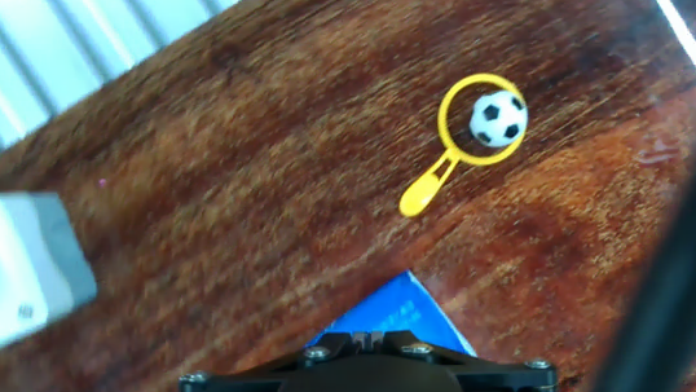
> The ball located at x=500, y=118 — depth in cm?
35.9
> how far away is the ball located at x=500, y=118 from the spot at x=145, y=142
Measure in cm.
22.7
> Give me the depth of the spot at x=515, y=254. Measure in cm.
39.8
